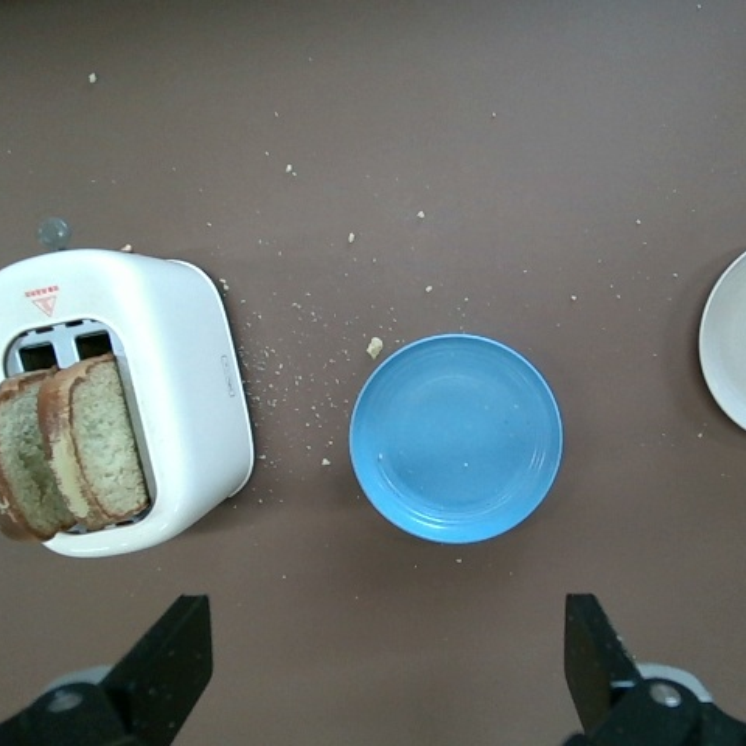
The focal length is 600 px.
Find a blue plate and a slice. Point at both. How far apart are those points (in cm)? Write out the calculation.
Blue plate: pixel (456, 423), depth ≈ 58.0 cm
Slice: pixel (6, 457), depth ≈ 36.5 cm
Gap in the image plane ≈ 28.4 cm
Depth gap = 58.0 - 36.5 = 21.5 cm
Straight-line distance = sqrt(gap in the image plane^2 + depth gap^2) = sqrt(28.4^2 + 21.5^2) = 35.6 cm
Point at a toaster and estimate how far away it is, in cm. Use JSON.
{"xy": [58, 310], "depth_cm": 41.7}
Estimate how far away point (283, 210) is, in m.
0.566
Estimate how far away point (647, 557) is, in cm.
59.5
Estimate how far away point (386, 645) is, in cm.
61.0
